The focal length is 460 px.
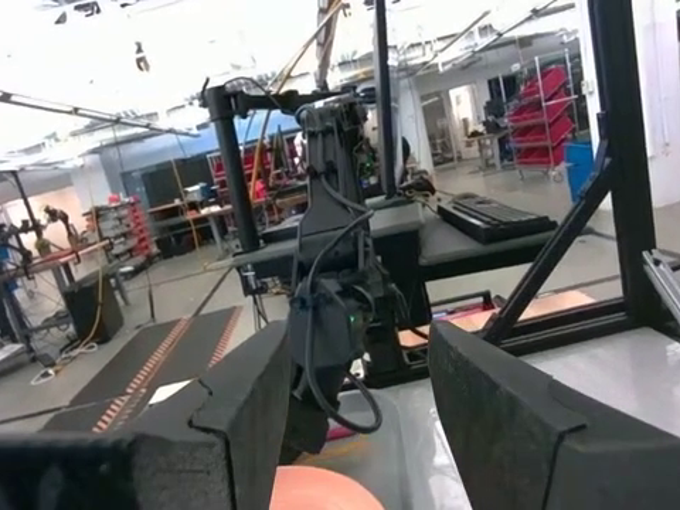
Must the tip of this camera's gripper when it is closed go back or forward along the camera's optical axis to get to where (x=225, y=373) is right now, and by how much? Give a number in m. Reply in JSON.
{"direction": "back", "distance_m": 0.036}

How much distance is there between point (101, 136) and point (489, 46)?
429.6 centimetres

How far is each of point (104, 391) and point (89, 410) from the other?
24.1 centimetres

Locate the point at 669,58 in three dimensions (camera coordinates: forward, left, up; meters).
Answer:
(3.363, -2.340, 1.397)

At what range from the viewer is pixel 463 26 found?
4760 millimetres

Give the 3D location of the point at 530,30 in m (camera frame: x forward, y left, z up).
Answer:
(4.796, -1.950, 2.308)

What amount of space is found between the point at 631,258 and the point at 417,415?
13.94 inches

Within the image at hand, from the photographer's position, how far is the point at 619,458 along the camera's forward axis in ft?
0.16

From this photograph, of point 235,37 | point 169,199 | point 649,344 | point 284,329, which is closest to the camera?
point 284,329

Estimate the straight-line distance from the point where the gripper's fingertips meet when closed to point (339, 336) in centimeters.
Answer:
29.1

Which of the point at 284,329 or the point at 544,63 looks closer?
the point at 284,329

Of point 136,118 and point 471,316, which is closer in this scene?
point 471,316

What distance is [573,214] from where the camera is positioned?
2.034 feet

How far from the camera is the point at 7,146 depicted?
4.74 meters

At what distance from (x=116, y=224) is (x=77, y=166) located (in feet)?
2.56

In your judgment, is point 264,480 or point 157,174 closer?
point 264,480

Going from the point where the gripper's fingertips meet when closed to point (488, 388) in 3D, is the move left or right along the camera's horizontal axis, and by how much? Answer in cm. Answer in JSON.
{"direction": "right", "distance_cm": 1.9}

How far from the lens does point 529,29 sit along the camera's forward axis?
479.4cm

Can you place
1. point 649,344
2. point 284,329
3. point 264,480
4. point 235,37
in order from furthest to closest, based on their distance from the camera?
point 235,37 → point 649,344 → point 284,329 → point 264,480

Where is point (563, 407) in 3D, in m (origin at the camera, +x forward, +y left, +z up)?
(0.066, -0.032, -0.022)

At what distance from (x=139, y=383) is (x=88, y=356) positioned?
104.2cm

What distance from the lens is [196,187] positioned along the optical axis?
519.4 centimetres

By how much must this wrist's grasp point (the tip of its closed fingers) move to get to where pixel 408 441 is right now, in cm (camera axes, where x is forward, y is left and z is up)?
(39.0, -6.9, -18.2)

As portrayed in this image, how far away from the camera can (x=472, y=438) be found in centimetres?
8.2

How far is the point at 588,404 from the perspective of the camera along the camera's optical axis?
0.07m

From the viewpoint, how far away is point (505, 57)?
191.63 inches

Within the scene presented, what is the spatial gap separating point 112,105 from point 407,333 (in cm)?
509.6
